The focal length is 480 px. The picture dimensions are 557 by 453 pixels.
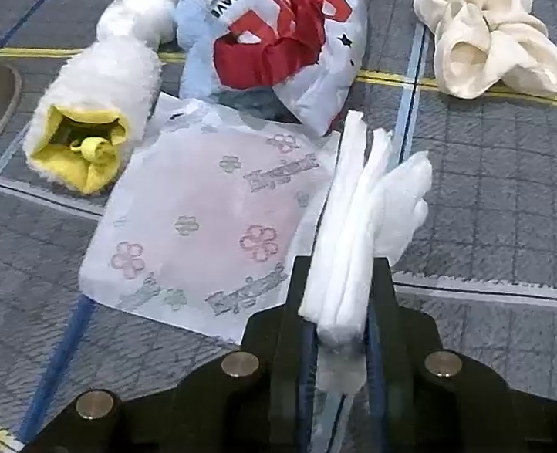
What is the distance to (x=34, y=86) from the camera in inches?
10.81

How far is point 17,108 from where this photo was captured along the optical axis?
26.5 centimetres

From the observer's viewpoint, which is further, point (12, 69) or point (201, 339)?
point (12, 69)

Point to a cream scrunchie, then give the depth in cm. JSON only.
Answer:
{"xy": [484, 44], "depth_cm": 19.0}

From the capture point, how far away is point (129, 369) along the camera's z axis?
0.541ft

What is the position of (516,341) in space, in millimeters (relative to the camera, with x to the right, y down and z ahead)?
(81, 43, 148)

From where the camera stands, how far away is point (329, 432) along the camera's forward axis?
145 millimetres

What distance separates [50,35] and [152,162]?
198mm

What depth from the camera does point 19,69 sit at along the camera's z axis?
290 millimetres

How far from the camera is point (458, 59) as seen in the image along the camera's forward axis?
7.69 inches

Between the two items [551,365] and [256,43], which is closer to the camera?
[551,365]

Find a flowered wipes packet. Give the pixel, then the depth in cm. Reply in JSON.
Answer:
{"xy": [206, 229], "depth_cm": 17.8}

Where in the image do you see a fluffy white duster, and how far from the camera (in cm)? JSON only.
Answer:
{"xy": [106, 90], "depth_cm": 19.0}

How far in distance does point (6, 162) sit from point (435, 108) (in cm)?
23.3

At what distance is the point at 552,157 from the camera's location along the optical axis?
18.6cm

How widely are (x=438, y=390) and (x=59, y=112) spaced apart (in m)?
0.183

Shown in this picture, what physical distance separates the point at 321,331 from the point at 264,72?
115mm

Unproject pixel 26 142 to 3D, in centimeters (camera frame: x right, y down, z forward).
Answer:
(-12.0, -3.4, 19.9)

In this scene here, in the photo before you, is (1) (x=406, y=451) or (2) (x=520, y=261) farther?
(2) (x=520, y=261)

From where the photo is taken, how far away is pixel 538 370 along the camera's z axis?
141mm
